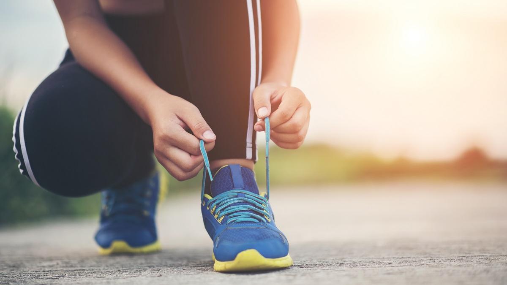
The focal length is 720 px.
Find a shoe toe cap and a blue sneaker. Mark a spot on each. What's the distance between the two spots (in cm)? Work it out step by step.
Shoe toe cap: at (249, 242), depth ≈ 90.9 cm
Blue sneaker: at (241, 221), depth ≈ 95.7 cm
Gap in the image plane ≈ 2.4 cm
Depth gap = 95.7 − 90.9 = 4.8 cm
Straight-line distance = √(gap in the image plane² + depth gap²) = √(2.4² + 4.8²) = 5.4 cm
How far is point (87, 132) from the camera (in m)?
1.103
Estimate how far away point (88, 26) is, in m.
1.114
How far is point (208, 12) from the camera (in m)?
1.026
